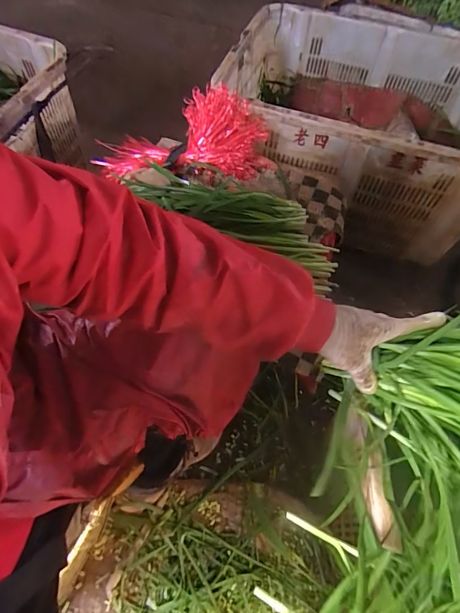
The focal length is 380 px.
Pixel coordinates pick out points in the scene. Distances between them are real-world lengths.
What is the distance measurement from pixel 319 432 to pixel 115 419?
1.670 feet

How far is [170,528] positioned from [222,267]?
0.56m

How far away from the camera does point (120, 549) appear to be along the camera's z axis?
67.1 cm

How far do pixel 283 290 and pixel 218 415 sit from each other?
24.1 centimetres

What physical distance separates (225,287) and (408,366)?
221 millimetres

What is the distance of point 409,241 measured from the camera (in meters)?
0.93

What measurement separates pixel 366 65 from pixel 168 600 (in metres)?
1.31

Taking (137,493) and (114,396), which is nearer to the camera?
(114,396)

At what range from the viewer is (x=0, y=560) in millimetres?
294

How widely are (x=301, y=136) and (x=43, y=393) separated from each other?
689mm

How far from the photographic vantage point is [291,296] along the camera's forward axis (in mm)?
347

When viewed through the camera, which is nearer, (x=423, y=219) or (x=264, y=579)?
(x=264, y=579)

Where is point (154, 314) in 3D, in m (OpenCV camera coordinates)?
(-0.070, 0.007, 0.349)

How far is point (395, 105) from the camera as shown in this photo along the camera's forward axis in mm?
1045

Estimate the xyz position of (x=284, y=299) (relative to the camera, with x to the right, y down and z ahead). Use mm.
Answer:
(50, -6, 347)

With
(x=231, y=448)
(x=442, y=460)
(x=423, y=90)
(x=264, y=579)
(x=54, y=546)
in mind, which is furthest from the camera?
(x=423, y=90)

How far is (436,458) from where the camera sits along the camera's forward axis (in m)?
0.39

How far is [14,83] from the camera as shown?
3.120 feet

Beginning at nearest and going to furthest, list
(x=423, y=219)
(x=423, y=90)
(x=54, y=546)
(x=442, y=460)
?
(x=54, y=546) → (x=442, y=460) → (x=423, y=219) → (x=423, y=90)

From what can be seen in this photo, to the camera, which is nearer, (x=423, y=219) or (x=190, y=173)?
(x=190, y=173)

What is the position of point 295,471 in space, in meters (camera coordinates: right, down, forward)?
(0.129, 0.325, 0.741)

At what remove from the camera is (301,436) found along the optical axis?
2.586ft

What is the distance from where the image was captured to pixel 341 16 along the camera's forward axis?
97.6 cm
